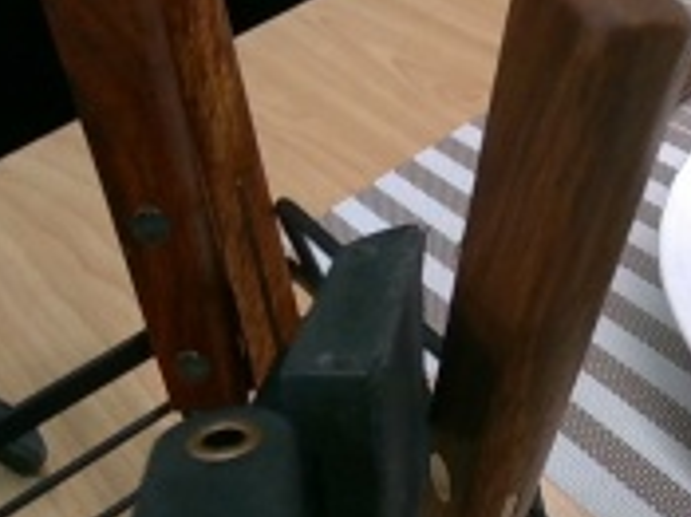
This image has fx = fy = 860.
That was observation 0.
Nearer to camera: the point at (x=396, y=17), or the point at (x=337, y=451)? the point at (x=337, y=451)
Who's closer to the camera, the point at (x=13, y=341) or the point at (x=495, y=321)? the point at (x=495, y=321)
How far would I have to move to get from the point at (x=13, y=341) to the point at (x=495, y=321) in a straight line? 33.3 cm
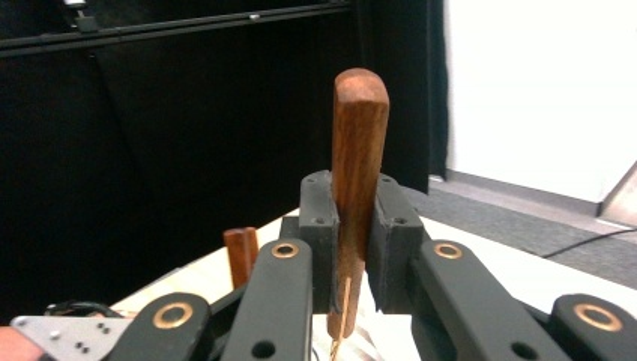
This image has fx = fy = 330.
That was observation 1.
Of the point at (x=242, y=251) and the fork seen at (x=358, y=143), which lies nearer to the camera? the fork seen at (x=358, y=143)
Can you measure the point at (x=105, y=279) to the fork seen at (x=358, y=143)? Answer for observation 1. 128.9 cm
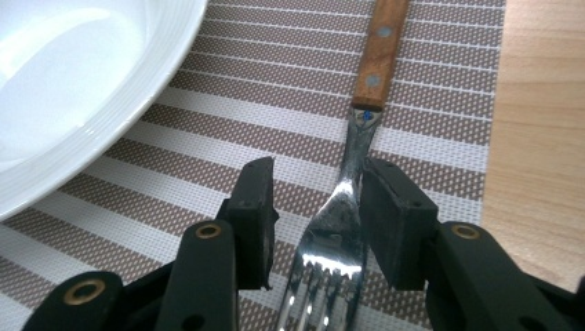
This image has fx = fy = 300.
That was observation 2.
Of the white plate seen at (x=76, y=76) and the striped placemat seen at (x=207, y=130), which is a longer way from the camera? the white plate
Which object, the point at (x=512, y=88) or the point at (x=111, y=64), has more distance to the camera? the point at (x=111, y=64)
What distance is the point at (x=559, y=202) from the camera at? 10.0 cm
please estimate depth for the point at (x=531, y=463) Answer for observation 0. 9.1 cm
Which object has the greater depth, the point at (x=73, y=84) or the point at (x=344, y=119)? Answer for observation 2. the point at (x=73, y=84)
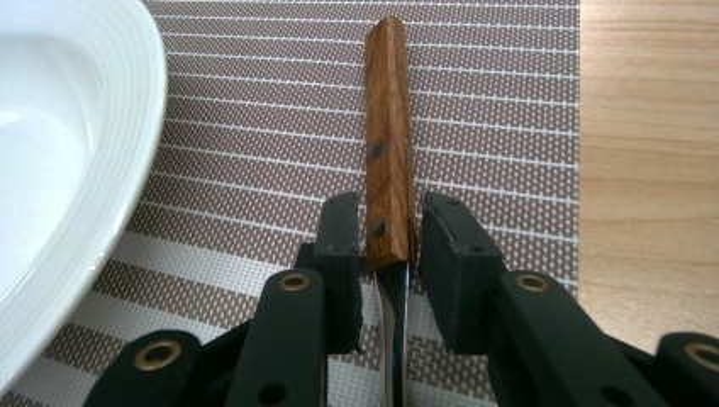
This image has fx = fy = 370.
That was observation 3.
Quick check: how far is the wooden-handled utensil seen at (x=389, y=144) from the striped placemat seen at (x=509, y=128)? 5.3 cm
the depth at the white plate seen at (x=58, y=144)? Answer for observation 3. 15.0 cm
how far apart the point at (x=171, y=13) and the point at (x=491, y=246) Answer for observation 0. 8.1 cm
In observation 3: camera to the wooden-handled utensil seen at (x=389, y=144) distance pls 9.9 cm
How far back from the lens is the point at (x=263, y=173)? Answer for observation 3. 13.5 cm
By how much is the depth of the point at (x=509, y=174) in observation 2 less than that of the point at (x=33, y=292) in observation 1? 86.3 cm
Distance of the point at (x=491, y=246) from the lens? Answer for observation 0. 8.0 cm
